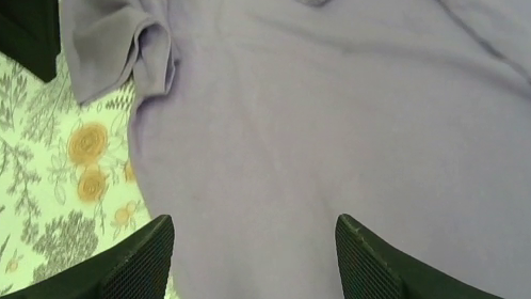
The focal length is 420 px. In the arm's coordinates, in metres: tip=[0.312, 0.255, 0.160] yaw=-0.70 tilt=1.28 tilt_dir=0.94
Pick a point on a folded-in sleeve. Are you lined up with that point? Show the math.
Folded-in sleeve: at (524, 0)
Spot straight below the gripper: (307, 280)
Offset right in the image ≈ 0.174 m
Offset up in the image ≈ 0.197 m
Image right, in the arm's axes = (cos(yaw), sin(yaw)) = (cos(-0.70), sin(-0.70)) = (0.765, -0.644)
Image up, in the arm's axes = (-sin(yaw), cos(yaw)) = (0.644, 0.765)
Move = offset right × image right + offset up × image up = 0.174 × (0.765, -0.644) + 0.197 × (0.644, 0.765) = (0.260, 0.039) m
New position = tip + move = (0.312, 0.255) + (0.260, 0.039) = (0.572, 0.294) m
Distance to move = √(0.260² + 0.039²) = 0.263 m
Lined up (within 0.02 m)? 0.263 ≥ 0.02, so no
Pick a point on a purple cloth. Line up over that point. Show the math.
Purple cloth: at (409, 90)
Spot straight below the gripper: (307, 280)
Offset right in the image ≈ 0.082 m
Offset up in the image ≈ 0.132 m
Image right, in the arm's axes = (cos(yaw), sin(yaw)) = (cos(-0.70), sin(-0.70)) = (0.765, -0.644)
Image up, in the arm's axes = (-sin(yaw), cos(yaw)) = (0.644, 0.765)
Move = offset right × image right + offset up × image up = 0.082 × (0.765, -0.644) + 0.132 × (0.644, 0.765) = (0.148, 0.048) m
New position = tip + move = (0.312, 0.255) + (0.148, 0.048) = (0.460, 0.303) m
Distance to move = √(0.148² + 0.048²) = 0.156 m
Lined up already (within 0.02 m)? 0.156 ≥ 0.02, so no
